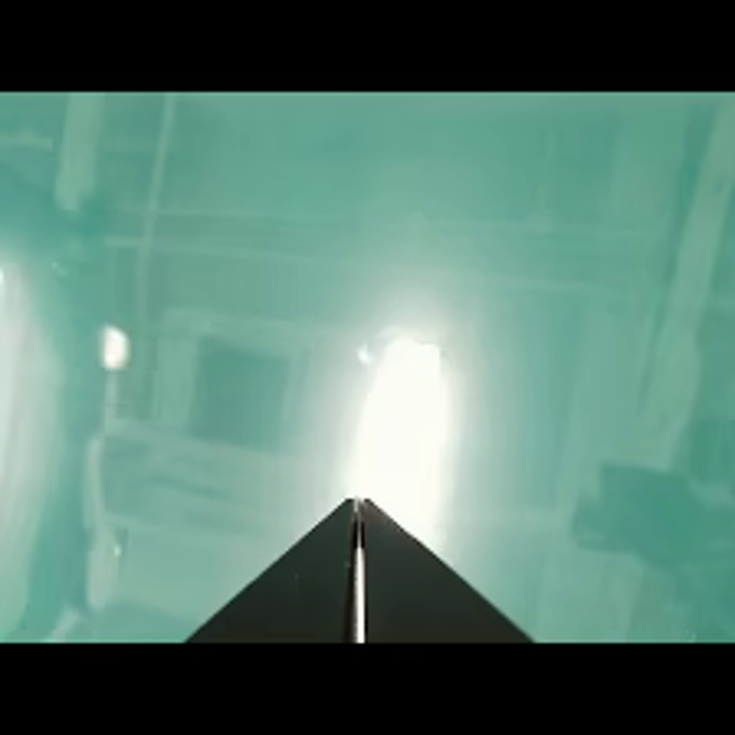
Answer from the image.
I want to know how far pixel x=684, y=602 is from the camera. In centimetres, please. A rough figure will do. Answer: 32 centimetres
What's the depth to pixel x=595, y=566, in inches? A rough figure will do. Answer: 13 inches
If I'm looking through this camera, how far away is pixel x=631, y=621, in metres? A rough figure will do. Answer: 0.33 metres
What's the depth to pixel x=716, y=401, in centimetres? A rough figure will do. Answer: 31 centimetres
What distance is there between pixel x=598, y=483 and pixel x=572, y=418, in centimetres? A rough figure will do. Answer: 3 centimetres
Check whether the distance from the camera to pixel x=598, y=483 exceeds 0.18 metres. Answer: yes
